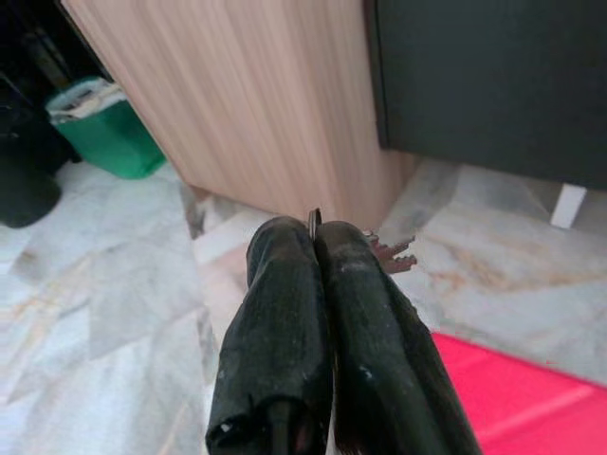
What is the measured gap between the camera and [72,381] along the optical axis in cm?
89.9

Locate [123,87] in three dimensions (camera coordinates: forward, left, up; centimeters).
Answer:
(88.9, 41.3, 31.9)

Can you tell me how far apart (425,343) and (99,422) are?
0.972m

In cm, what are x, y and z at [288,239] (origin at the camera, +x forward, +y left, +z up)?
(7.8, 0.2, -0.3)

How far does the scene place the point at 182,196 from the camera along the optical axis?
4.026ft

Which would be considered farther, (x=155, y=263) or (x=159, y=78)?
(x=155, y=263)

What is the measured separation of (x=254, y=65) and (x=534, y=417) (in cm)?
55.1

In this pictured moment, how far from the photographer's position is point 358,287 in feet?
0.208

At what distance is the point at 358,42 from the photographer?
0.628 metres

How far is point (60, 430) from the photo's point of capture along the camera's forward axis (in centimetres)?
82.8

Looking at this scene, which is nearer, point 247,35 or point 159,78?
point 247,35

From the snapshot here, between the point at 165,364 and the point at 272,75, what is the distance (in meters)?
0.670

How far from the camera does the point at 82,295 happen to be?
1068 millimetres

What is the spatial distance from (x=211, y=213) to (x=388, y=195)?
1.721ft

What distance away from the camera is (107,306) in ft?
3.334

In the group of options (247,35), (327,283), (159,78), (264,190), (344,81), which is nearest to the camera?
(327,283)

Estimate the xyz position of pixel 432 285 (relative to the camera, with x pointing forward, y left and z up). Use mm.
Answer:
(811, -285, -134)

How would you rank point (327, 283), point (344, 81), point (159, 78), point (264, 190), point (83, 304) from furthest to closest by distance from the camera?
point (83, 304) > point (264, 190) > point (159, 78) > point (344, 81) > point (327, 283)

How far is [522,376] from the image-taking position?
0.926ft

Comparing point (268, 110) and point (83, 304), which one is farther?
point (83, 304)

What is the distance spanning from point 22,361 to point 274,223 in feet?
3.905

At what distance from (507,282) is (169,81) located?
0.803 m

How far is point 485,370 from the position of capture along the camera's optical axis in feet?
0.946
